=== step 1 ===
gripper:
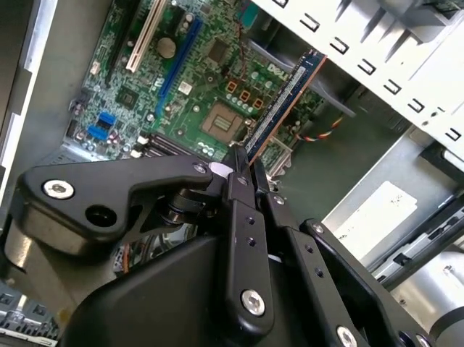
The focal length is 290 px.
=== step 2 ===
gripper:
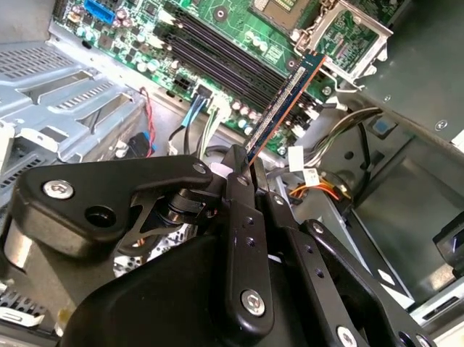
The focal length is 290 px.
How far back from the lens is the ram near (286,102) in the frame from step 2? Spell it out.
thirteen centimetres
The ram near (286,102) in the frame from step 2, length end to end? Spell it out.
six centimetres
